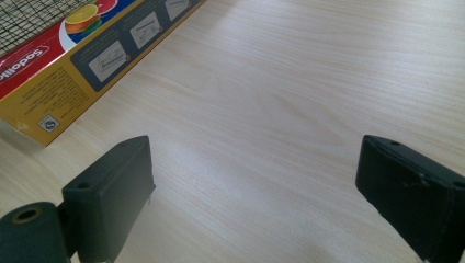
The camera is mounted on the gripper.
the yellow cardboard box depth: 183 mm.
